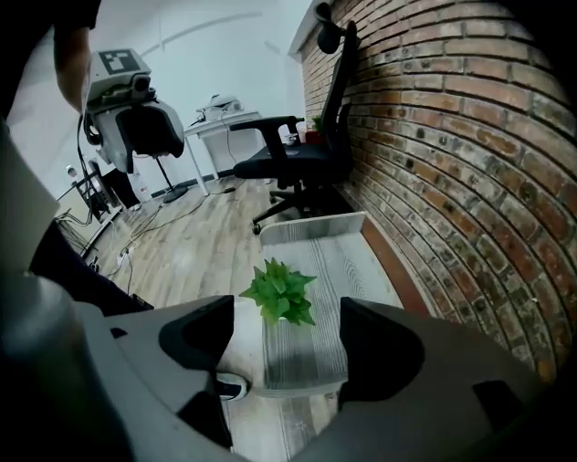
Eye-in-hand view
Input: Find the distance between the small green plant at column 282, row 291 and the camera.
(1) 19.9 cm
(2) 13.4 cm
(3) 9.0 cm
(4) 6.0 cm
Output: 1
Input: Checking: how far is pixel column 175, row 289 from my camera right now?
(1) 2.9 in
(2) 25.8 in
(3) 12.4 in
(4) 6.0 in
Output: 2
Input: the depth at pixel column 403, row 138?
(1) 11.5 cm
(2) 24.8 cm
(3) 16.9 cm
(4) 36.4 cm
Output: 4
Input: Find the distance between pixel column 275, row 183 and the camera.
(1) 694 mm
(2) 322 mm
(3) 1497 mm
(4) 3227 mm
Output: 3
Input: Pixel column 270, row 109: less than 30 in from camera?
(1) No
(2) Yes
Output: 1
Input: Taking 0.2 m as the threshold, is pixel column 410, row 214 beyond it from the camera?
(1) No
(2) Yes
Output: 2
